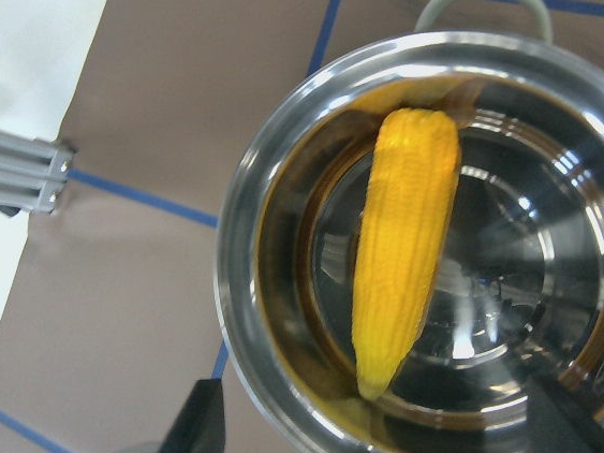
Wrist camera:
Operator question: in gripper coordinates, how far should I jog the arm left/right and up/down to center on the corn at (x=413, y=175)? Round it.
Shift 3 cm right and 6 cm up.
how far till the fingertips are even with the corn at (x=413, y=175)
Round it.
The corn at (x=413, y=175) is 13 cm ahead.
